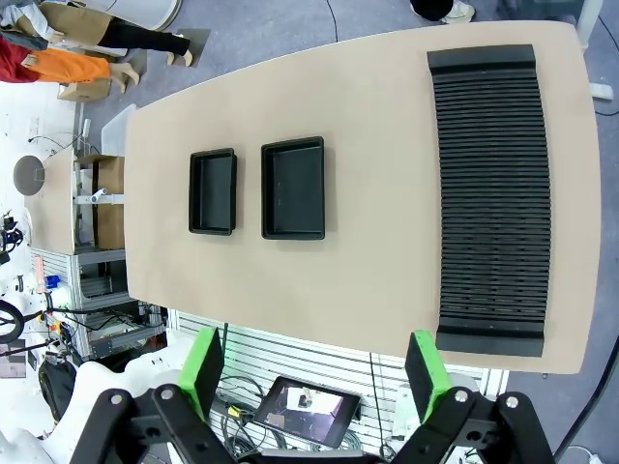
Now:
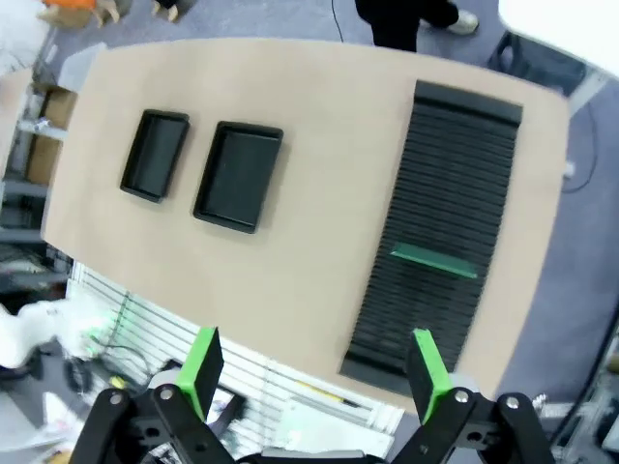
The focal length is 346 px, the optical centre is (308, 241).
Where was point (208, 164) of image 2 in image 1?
[264, 187]
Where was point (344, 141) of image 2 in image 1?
[382, 129]
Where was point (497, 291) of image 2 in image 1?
[564, 230]
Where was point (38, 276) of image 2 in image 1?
[135, 335]
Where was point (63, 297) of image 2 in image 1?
[165, 346]
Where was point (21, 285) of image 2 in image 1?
[121, 347]
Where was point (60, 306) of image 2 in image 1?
[163, 354]
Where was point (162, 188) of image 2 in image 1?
[230, 221]
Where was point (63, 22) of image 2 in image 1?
[87, 96]
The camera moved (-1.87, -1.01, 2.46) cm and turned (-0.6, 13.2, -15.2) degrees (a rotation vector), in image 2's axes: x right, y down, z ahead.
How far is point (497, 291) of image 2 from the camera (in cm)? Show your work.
Same point in image 1: (564, 230)
Lens distortion: too large to triangulate
Estimated depth ≈ 49.1 cm
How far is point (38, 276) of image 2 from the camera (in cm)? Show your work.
Same point in image 1: (135, 335)
Lens distortion: too large to triangulate
Estimated depth ≈ 168.1 cm
